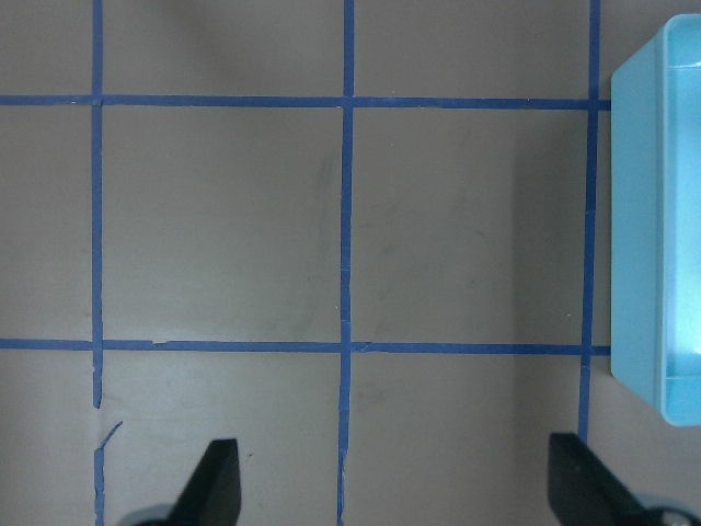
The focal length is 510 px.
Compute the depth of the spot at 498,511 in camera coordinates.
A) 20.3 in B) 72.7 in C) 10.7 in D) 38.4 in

A

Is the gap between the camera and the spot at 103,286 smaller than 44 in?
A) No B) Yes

B

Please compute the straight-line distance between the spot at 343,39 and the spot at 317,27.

1.1 in

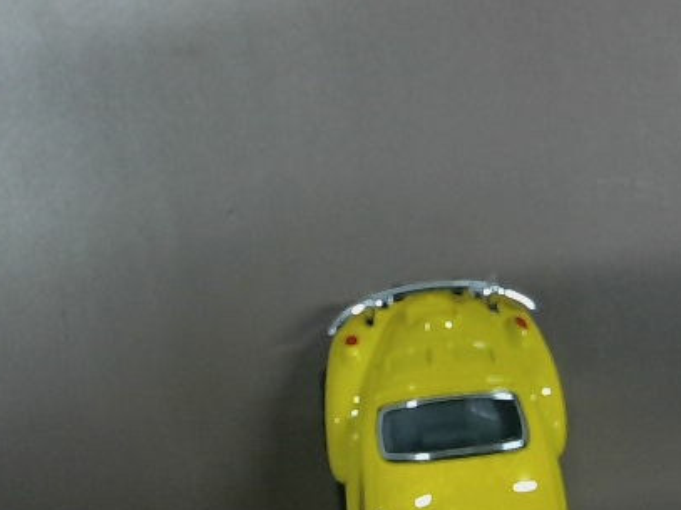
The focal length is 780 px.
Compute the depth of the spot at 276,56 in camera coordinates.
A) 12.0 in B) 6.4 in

B

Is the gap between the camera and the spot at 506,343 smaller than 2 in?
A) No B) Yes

A

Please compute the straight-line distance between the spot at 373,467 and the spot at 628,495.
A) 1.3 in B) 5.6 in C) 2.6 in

C

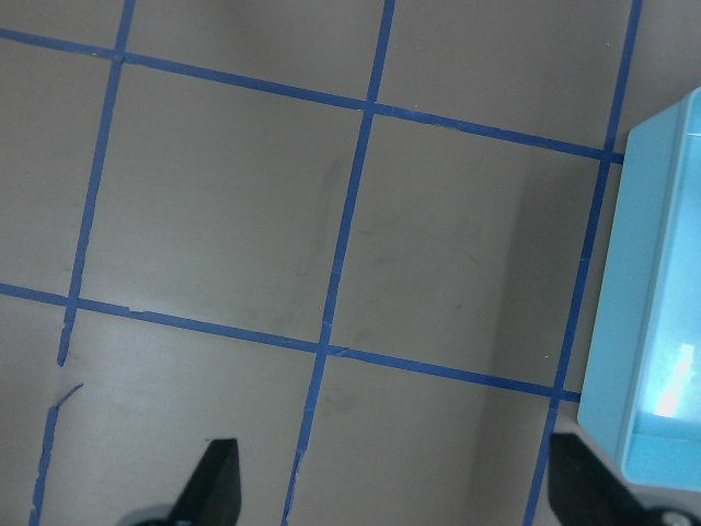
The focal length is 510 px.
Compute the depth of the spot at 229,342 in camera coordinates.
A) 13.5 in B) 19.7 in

B

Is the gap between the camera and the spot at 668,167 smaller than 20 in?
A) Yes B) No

A

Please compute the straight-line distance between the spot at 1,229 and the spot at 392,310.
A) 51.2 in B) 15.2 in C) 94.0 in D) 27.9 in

B

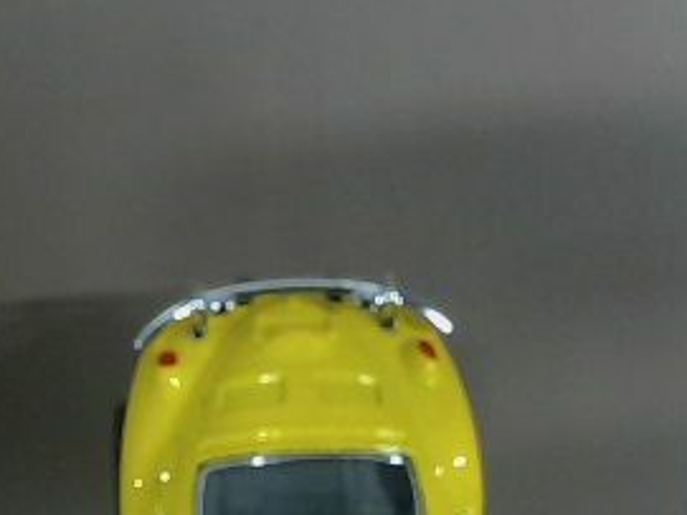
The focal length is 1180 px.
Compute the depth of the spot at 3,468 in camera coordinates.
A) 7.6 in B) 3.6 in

A

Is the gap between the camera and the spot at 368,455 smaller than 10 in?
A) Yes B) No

A

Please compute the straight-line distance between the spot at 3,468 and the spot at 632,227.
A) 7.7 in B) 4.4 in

B

